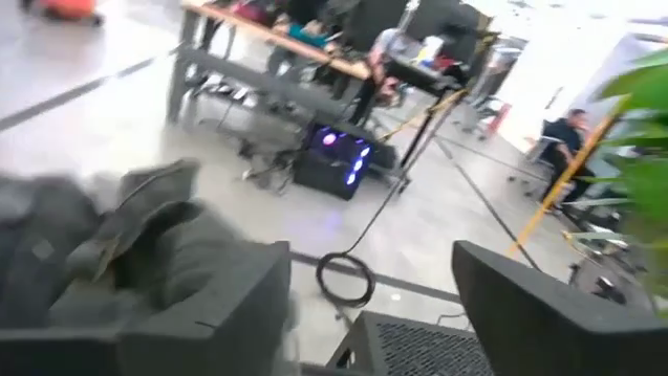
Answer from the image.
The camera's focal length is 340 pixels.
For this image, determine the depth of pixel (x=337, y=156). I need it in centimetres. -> ~234.5 centimetres
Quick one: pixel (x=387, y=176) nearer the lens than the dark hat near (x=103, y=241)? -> no
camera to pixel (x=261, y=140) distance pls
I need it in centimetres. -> ~272.8 centimetres
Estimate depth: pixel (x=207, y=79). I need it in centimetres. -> ~267.2 centimetres
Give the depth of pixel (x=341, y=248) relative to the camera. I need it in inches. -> ~78.2 inches
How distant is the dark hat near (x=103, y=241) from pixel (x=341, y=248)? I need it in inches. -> ~74.0 inches
